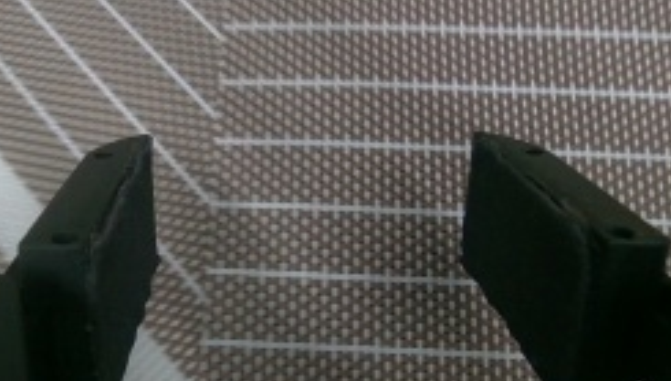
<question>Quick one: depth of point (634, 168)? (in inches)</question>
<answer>around 5.0 in</answer>
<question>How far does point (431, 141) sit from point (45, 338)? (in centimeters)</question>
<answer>around 8.5 cm</answer>
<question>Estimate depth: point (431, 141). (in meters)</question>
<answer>around 0.126 m</answer>
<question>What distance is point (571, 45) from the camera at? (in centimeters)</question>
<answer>around 13.4 cm</answer>
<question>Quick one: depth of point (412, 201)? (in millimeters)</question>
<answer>around 123 mm</answer>
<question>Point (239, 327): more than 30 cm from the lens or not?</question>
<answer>no</answer>
